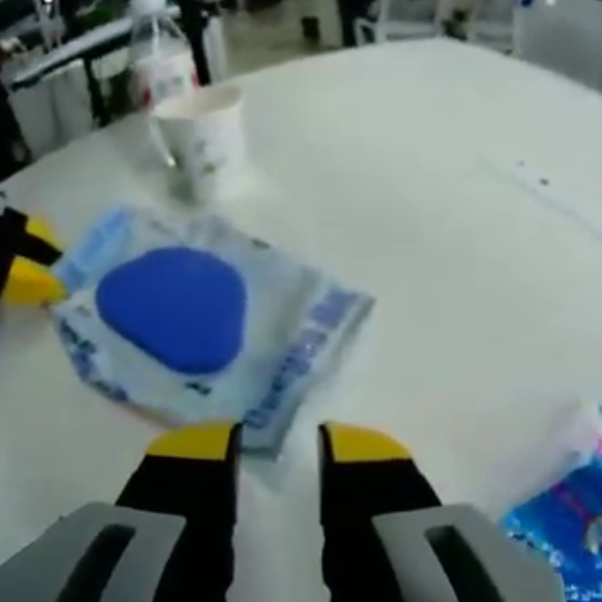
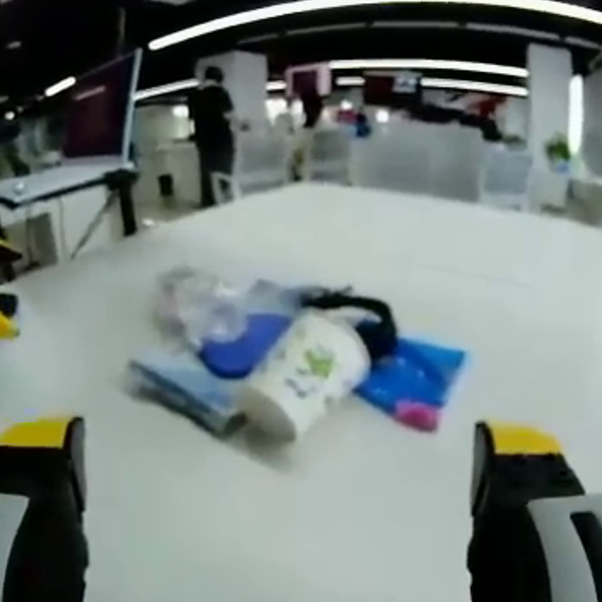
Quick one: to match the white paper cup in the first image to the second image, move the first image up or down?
down

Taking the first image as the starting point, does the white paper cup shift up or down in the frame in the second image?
down

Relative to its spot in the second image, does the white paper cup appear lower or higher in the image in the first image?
higher

